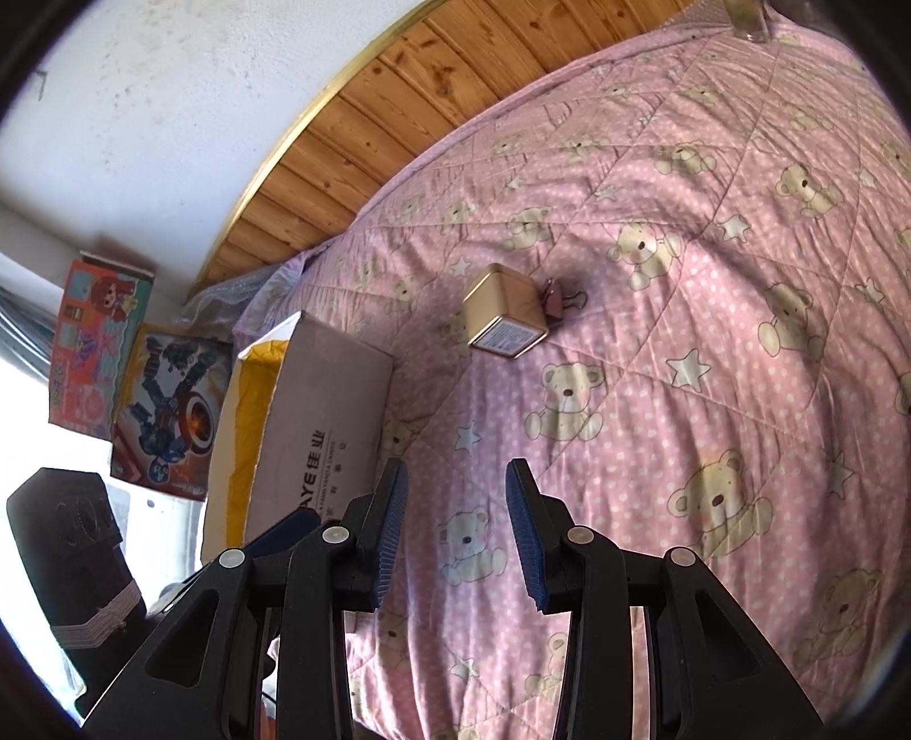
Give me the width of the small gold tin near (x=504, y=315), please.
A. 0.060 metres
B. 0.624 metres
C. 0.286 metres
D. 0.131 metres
A. 0.060 metres
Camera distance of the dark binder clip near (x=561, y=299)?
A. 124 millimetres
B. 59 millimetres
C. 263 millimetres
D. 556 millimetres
C. 263 millimetres
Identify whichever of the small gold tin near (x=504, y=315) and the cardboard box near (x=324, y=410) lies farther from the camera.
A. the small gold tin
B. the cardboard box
B. the cardboard box
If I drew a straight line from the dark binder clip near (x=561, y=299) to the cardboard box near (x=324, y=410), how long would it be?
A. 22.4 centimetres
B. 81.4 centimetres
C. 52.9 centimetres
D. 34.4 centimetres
A. 22.4 centimetres
